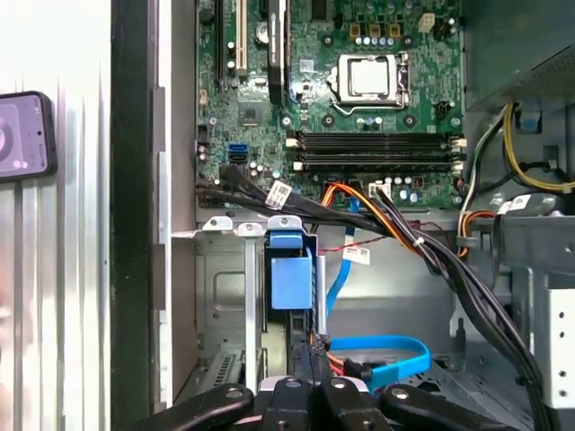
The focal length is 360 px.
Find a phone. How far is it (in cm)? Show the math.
Position in the image: (29, 154)
Edge pixels: (28, 92), (28, 177)
Size in pixels = 177 - 92 = 85 px
Actual size: about 7.8 cm
Distance = focal length * actual size / size in pixels = 360 * 7.8 / 85 = 33.0 cm
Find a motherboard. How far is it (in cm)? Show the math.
Position in the image: (322, 92)
Edge pixels: (198, 105), (462, 105)
Size in pixels = 462 - 198 = 264 px
Actual size: about 24.3 cm
Distance = focal length * actual size / size in pixels = 360 * 24.3 / 264 = 33.1 cm
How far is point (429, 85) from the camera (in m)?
0.327
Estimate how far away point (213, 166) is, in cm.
32.0
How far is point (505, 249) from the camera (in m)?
0.265
